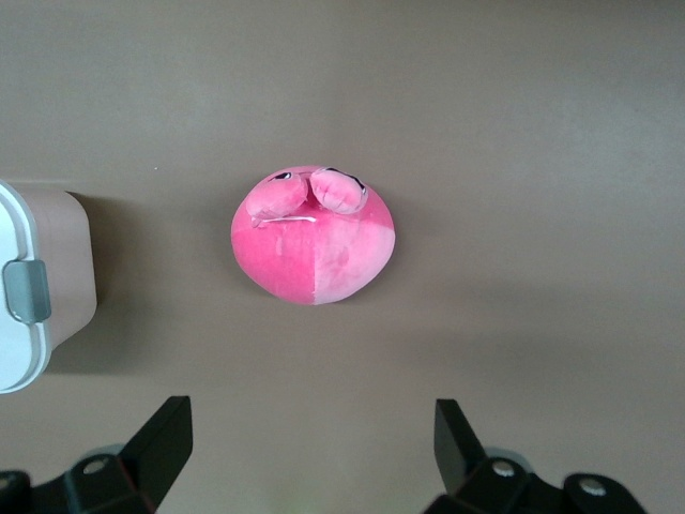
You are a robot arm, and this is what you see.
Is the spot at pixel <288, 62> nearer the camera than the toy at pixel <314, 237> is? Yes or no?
no
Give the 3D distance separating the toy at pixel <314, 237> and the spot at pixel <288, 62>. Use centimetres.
~24.7 centimetres
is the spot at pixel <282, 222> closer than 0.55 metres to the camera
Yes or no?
yes
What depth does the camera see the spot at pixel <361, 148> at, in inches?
~20.8 inches
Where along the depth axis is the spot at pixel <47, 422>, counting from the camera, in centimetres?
~62.1 centimetres
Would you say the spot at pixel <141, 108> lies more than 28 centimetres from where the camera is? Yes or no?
yes
